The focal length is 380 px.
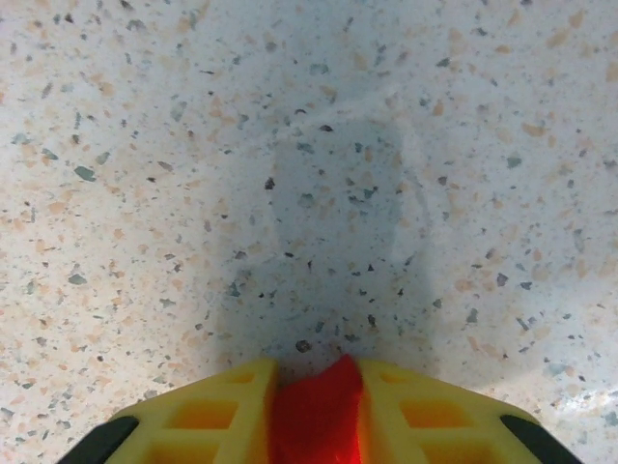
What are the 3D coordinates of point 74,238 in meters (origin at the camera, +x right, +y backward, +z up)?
(-0.058, -0.092, -0.001)

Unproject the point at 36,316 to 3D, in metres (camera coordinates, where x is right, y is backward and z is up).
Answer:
(-0.070, -0.096, -0.021)

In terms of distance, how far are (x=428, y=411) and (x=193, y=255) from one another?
0.06 m

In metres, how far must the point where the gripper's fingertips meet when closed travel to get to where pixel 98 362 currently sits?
0.06

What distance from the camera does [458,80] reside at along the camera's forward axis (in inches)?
3.18

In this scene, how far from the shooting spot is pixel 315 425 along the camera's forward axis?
0.09m

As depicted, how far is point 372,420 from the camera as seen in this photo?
0.07 m

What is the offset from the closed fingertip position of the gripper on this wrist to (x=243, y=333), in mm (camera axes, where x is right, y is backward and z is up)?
(-18, 0, 10)

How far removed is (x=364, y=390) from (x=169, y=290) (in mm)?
51

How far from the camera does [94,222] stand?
9.1 centimetres

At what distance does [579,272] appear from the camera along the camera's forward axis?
3.38 inches

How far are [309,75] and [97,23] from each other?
1.93 inches

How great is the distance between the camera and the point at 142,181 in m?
0.09

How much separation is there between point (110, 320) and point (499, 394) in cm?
9.8

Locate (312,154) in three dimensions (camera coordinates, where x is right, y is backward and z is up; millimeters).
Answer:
(0, -85, 18)

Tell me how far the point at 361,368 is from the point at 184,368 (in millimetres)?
45

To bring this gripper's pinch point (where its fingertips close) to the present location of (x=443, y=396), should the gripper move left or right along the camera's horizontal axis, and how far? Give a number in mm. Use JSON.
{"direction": "right", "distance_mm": 24}

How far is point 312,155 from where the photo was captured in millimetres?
85

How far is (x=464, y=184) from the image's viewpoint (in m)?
0.08

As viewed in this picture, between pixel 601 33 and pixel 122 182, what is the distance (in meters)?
0.11

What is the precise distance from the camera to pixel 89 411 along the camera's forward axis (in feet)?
0.33
